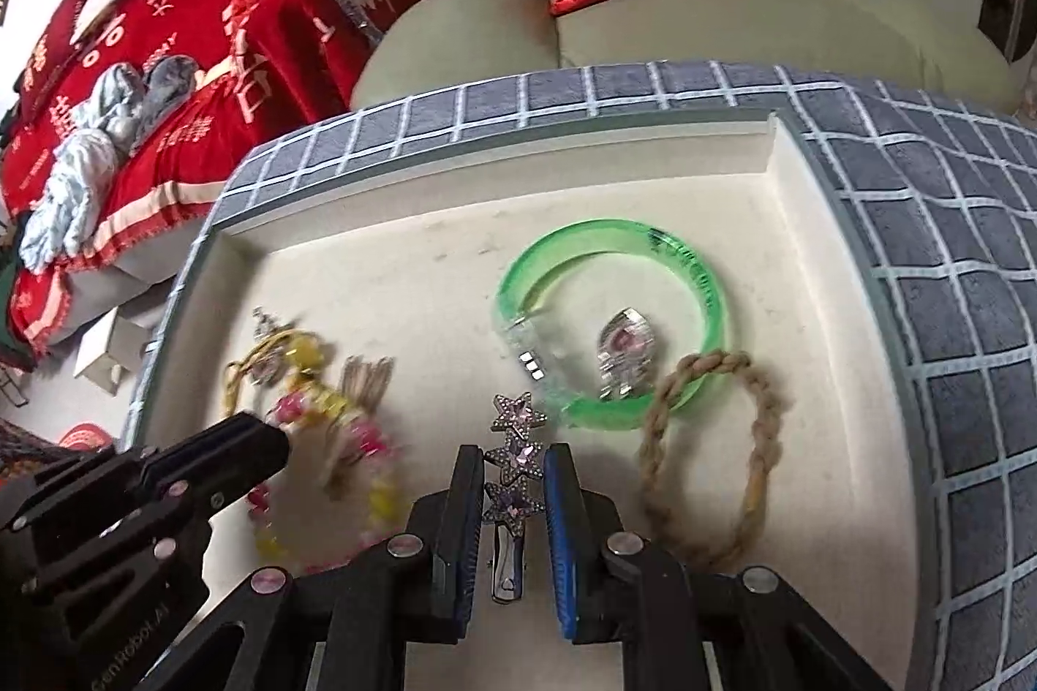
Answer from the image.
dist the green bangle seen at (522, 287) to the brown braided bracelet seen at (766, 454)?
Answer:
10.1 cm
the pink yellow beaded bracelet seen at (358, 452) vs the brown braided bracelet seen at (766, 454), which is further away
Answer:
The pink yellow beaded bracelet
